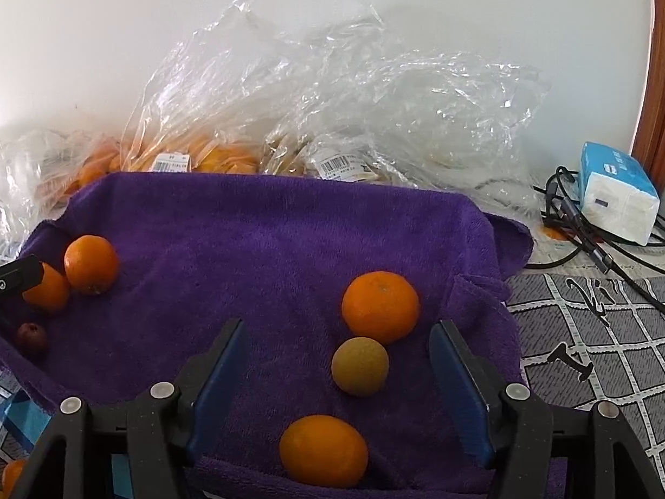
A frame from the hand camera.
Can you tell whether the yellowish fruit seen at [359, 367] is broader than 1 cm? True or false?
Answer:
True
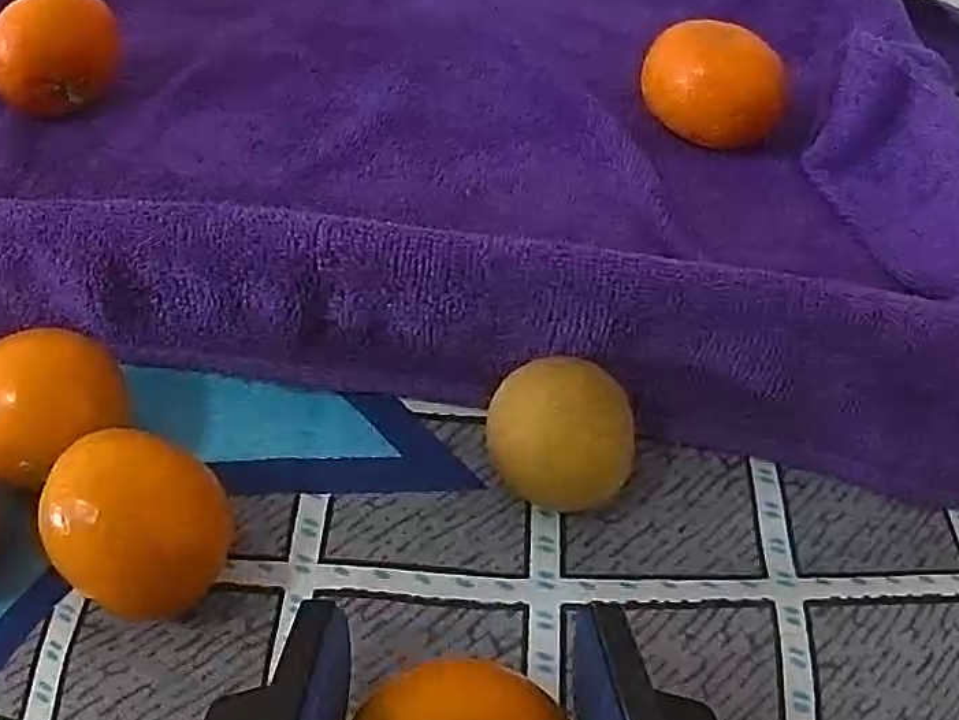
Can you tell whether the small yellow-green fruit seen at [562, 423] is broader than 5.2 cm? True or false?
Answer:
False
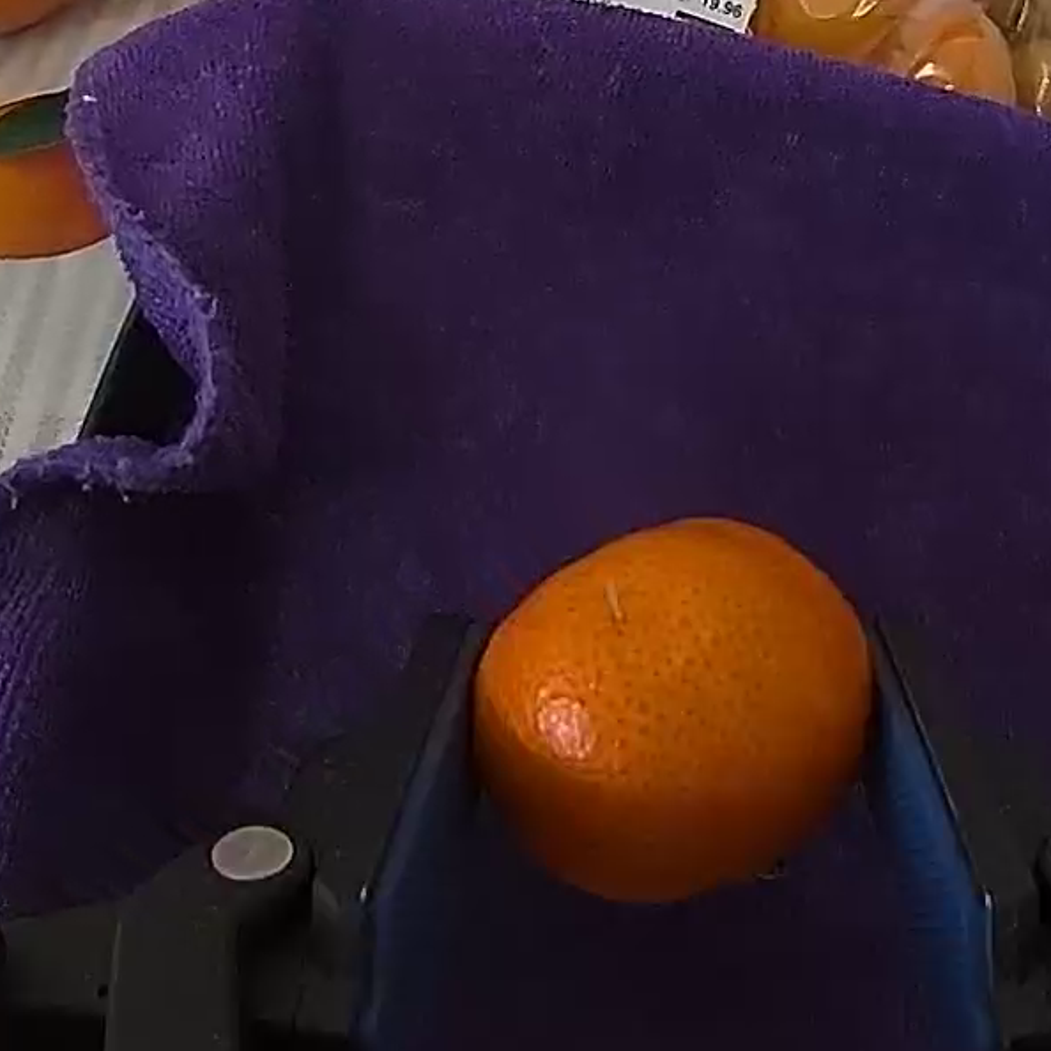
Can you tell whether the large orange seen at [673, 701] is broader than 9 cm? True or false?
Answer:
False
